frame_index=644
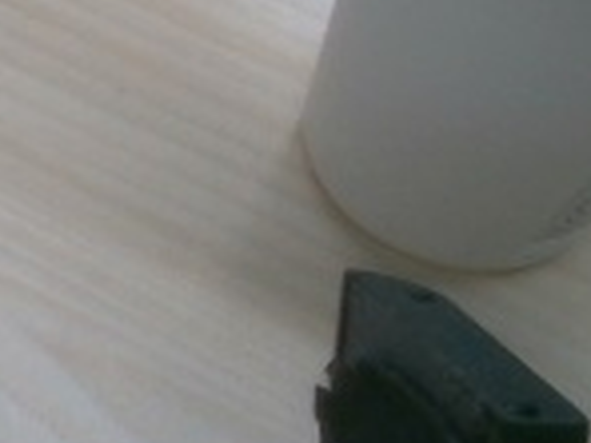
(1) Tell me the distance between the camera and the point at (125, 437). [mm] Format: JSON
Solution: {"value_mm": 167}
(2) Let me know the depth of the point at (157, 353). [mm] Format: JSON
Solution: {"value_mm": 177}
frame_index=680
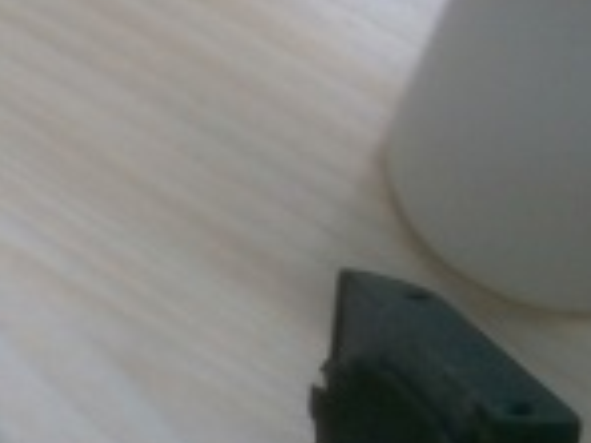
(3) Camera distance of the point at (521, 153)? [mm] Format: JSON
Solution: {"value_mm": 168}
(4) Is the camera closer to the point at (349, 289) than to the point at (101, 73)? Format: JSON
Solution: {"value": true}
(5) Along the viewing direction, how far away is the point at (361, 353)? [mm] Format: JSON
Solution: {"value_mm": 98}
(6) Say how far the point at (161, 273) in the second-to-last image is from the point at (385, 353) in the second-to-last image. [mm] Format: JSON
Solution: {"value_mm": 101}
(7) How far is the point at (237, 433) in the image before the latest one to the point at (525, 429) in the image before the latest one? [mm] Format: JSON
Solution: {"value_mm": 104}
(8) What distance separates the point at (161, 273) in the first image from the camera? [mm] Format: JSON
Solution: {"value_mm": 187}
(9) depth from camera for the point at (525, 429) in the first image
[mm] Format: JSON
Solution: {"value_mm": 76}
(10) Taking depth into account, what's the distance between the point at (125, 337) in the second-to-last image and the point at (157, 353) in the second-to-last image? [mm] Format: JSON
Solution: {"value_mm": 7}
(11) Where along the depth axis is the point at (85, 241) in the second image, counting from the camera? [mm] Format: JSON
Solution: {"value_mm": 182}
